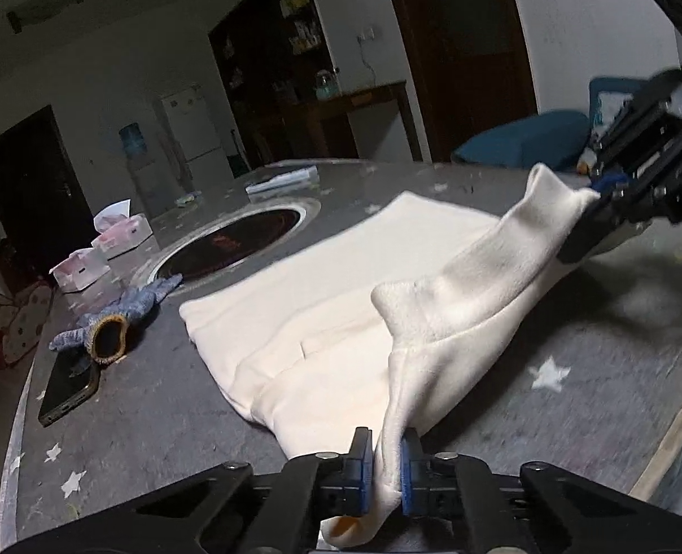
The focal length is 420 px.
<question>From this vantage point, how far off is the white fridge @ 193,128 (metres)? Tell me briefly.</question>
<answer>It's about 4.29m away.</answer>
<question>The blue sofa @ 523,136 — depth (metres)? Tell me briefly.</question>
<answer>Looks like 1.31m.</answer>
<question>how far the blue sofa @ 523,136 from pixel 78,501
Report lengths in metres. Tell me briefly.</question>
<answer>Just about 1.51m.</answer>
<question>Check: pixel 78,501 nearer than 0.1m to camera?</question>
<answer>no</answer>
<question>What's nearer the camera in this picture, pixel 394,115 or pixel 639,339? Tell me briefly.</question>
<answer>Going with pixel 639,339.</answer>
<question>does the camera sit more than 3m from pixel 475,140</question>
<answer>no</answer>
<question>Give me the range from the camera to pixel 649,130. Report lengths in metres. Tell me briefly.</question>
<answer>It's roughly 0.18m from the lens.</answer>
